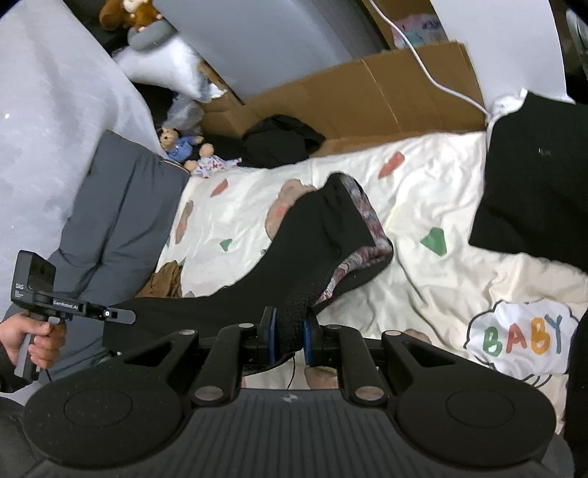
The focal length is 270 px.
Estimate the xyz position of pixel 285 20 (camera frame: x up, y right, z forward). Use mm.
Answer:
(593, -17, 519)

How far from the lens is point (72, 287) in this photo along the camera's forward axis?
75.1cm

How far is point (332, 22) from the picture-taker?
552 mm

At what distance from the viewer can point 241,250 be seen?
0.707m

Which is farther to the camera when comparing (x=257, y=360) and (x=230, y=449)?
(x=257, y=360)

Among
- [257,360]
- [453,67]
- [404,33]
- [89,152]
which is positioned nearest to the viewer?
[257,360]

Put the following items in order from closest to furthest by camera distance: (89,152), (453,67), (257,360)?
(257,360)
(453,67)
(89,152)

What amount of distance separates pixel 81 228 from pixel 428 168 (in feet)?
3.583

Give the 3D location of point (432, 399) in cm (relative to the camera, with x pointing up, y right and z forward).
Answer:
(-3.5, 3.3, 5.0)

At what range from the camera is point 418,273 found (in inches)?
15.43

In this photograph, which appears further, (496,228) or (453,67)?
(453,67)

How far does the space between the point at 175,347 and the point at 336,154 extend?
74.4 centimetres

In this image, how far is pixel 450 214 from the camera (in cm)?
39.8

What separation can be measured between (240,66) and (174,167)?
46.1 cm

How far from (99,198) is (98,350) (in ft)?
1.890

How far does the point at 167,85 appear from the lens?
83.4 cm

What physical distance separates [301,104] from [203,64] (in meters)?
0.420

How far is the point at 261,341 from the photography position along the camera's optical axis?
0.093 m

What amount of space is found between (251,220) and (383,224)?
1.304 feet

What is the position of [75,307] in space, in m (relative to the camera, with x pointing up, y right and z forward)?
(-0.068, -0.256, 0.244)

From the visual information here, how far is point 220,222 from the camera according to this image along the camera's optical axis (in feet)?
2.763

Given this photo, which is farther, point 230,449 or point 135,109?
point 135,109

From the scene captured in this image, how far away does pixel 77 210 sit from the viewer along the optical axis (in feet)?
2.560
